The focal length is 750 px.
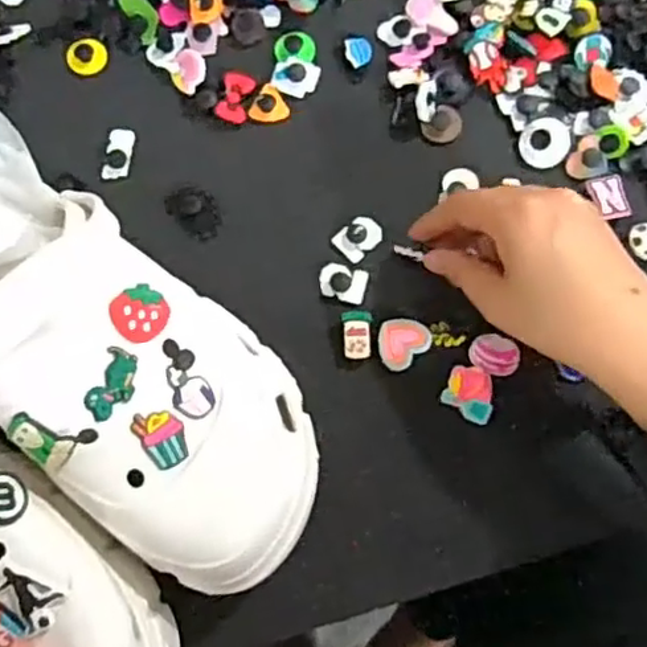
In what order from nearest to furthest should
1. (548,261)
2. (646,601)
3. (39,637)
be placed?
(39,637)
(548,261)
(646,601)

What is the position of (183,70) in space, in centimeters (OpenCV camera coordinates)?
(-8.4, -15.2, 45.3)

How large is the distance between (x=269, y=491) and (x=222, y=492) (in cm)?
2.1

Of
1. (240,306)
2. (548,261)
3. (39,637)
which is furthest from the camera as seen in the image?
(240,306)

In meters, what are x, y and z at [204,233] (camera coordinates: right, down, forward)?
(-0.068, -0.051, 0.428)

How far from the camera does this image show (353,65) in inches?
17.91

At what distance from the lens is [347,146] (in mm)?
449

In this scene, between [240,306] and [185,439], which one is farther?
[240,306]

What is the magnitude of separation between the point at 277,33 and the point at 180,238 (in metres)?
0.145

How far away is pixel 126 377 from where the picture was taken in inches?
12.88

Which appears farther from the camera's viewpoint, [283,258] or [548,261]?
[283,258]

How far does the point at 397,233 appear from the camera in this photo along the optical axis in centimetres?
42.9

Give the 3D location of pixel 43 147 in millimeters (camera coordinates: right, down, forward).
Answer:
(-164, -103, 438)

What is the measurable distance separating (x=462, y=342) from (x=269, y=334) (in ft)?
0.343

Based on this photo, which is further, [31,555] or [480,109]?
[480,109]

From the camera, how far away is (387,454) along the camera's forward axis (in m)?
0.401

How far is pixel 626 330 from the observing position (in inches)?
13.02

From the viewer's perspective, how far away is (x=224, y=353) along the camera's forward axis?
0.350 metres

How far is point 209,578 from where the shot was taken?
32.6cm

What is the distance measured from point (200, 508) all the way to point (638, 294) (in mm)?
212

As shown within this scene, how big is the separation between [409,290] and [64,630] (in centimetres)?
23.7

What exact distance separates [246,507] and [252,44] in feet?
0.933

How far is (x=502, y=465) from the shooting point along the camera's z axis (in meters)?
0.391
